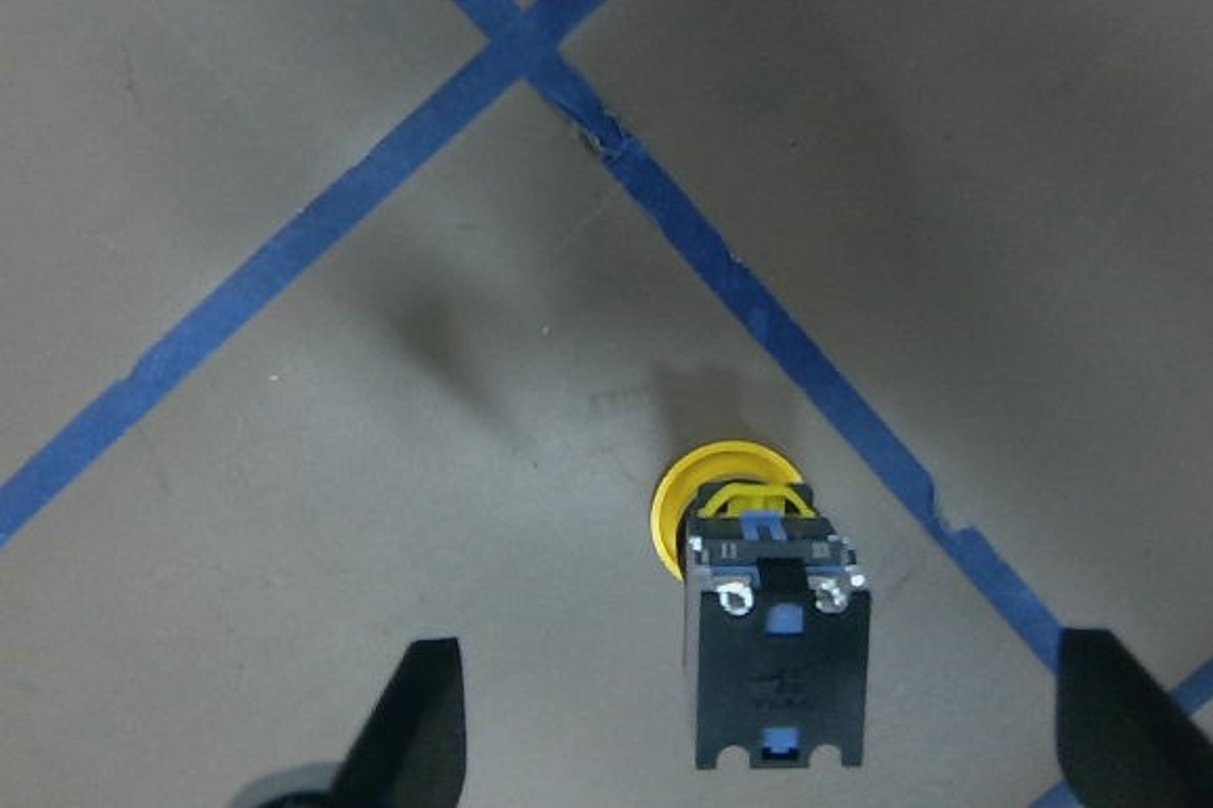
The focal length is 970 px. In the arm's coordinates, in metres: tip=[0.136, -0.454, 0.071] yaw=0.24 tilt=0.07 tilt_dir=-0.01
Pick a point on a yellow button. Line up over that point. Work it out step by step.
Yellow button: pixel (771, 639)
Where the gripper would land: (749, 646)
Gap right in the image ≈ 0.003 m
Gap up in the image ≈ 0.001 m
Image right, in the arm's axes = (cos(yaw), sin(yaw)) = (cos(0.24), sin(0.24)) = (0.971, 0.238)
Image up, in the arm's axes = (-sin(yaw), cos(yaw)) = (-0.238, 0.971)
Move = gap right * image right + gap up * image up = 0.003 * (0.971, 0.238) + 0.001 * (-0.238, 0.971) = (0.003, 0.002) m
New position = tip + move = (0.136, -0.454) + (0.003, 0.002) = (0.139, -0.452) m
Distance to move = sqrt(0.003^2 + 0.002^2) = 0.004 m
Lined up already (within 0.02 m)? 0.004 < 0.02, so yes
